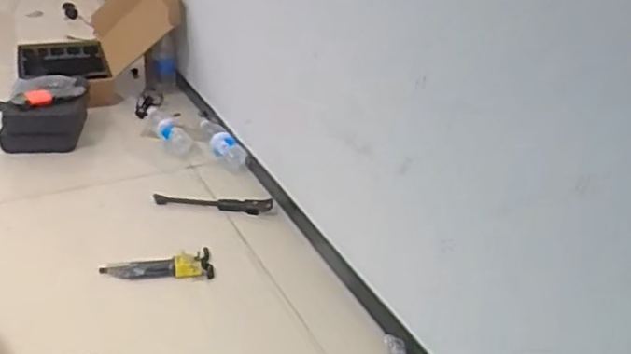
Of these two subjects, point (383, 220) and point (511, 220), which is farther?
point (383, 220)

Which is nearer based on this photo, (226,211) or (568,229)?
(568,229)

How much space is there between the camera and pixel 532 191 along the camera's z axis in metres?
0.79

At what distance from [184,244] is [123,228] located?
145mm

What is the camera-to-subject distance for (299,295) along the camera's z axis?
3.694 ft

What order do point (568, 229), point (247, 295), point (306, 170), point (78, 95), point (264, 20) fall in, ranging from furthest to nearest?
point (264, 20), point (78, 95), point (306, 170), point (247, 295), point (568, 229)

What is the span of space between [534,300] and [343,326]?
351 millimetres

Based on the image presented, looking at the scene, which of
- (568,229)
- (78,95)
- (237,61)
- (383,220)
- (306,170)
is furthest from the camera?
(237,61)

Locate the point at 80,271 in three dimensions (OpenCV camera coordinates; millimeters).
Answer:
(-453, 183, 1189)

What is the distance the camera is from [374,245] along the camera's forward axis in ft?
3.49

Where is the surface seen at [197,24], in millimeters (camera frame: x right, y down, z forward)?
(-387, -500, 2020)

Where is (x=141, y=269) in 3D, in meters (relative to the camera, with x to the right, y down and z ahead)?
(-0.331, 0.177, 1.173)

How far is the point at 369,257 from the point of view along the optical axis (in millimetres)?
1074

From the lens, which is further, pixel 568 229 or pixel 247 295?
pixel 247 295

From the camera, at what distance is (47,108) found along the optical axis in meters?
1.49

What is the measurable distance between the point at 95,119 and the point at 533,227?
1379mm

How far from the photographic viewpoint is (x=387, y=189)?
101.4 centimetres

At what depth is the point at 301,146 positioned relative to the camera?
128.4 centimetres

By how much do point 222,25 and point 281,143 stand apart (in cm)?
73.8

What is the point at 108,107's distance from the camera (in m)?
1.81

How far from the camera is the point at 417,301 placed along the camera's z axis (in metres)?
1.00

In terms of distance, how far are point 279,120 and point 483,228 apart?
625mm

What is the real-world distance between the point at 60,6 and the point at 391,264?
2129 mm
